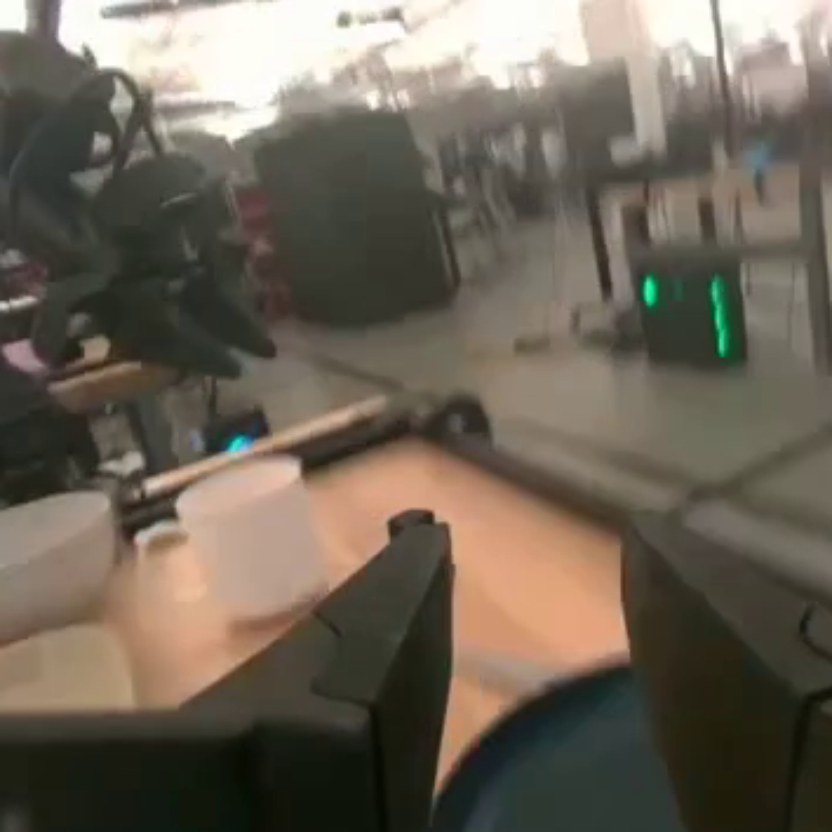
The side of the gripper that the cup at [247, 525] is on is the left.
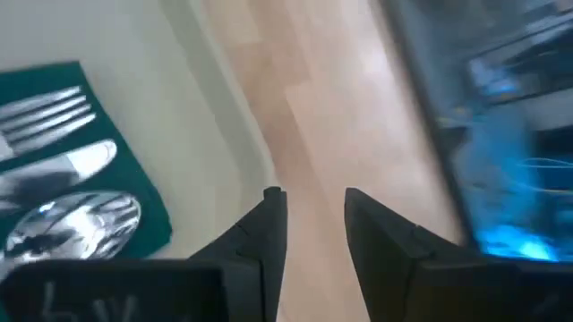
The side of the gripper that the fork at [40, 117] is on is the left.
